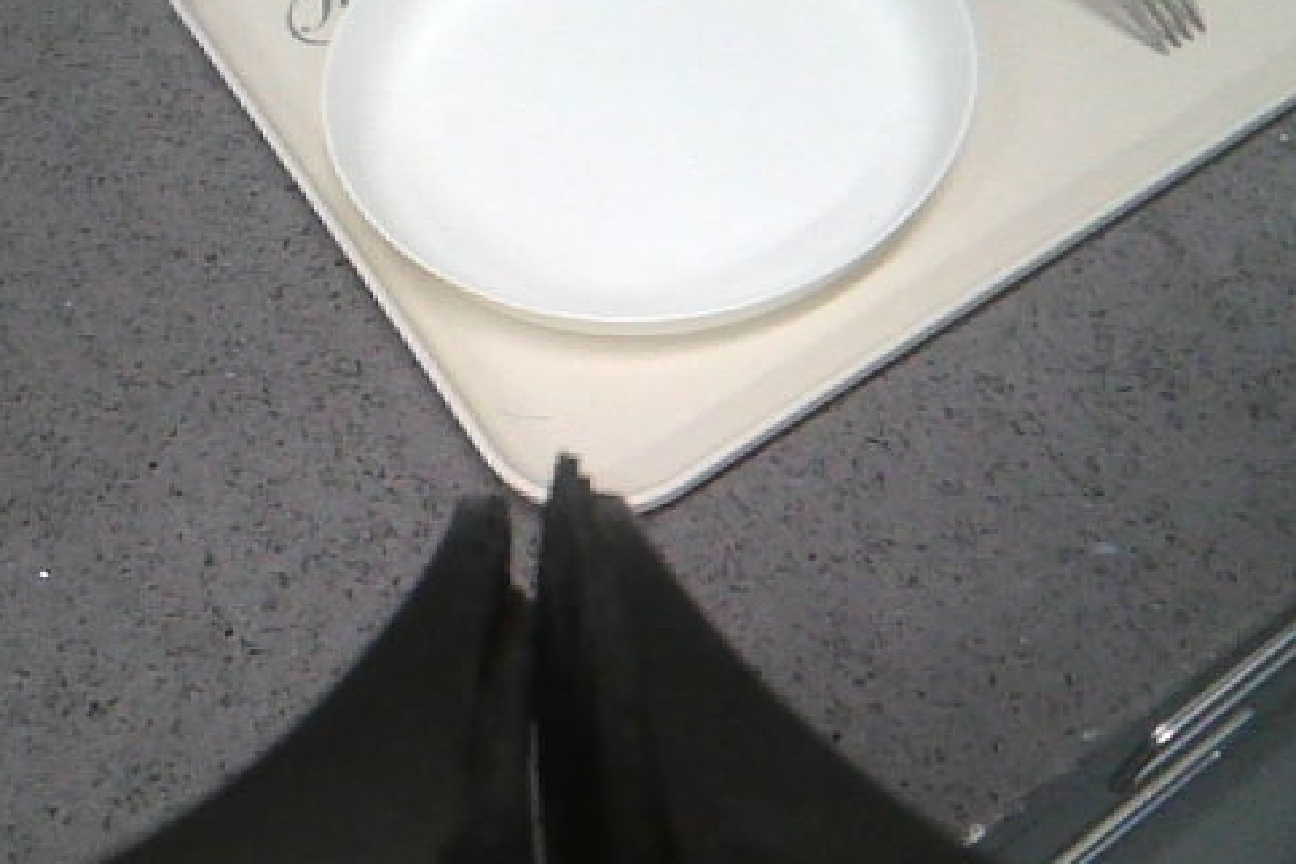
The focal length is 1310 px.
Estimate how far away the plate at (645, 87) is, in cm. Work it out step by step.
Physical span ≈ 18.2 cm
Opposite edges: (326, 89), (975, 89)
Span in the image = 975 - 326 = 649 px
Depth = focal length · physical span / span in the image = 1310 · 18.2 / 649 = 36.7 cm
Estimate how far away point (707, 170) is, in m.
0.368
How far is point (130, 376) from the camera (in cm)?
35.4
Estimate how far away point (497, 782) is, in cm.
7.6
